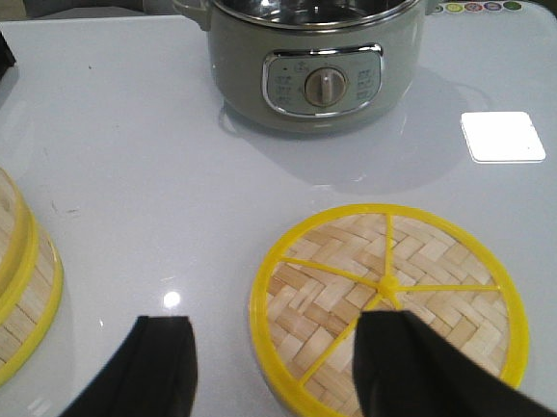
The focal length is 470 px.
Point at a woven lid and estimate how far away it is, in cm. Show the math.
Pixel: (353, 259)
Edge pixels: (261, 365), (500, 264)
Span in the image = √((500 - 261)² + (365 - 264)²) = 259 px
Physical span ≈ 22.2 cm
Depth = focal length × physical span / span in the image = 470 × 22.2 / 259 = 40.3 cm
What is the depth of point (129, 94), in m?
0.62
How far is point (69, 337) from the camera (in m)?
0.41
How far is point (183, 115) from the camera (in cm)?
59.2
